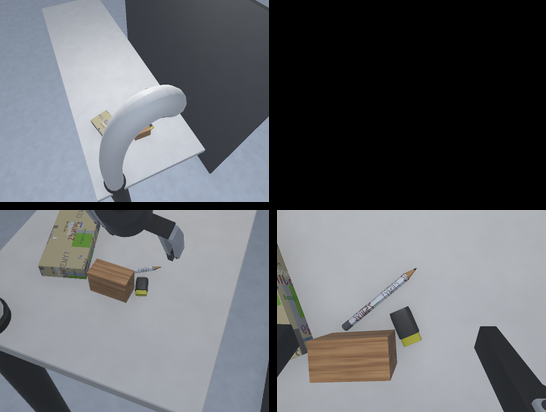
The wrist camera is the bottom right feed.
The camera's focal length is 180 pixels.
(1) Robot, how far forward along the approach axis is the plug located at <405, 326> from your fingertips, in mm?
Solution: about 86 mm
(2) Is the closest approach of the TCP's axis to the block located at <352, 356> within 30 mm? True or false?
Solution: false
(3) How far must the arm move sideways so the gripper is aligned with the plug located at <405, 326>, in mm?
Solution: right: 12 mm
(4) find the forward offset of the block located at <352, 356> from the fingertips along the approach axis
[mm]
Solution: about 42 mm
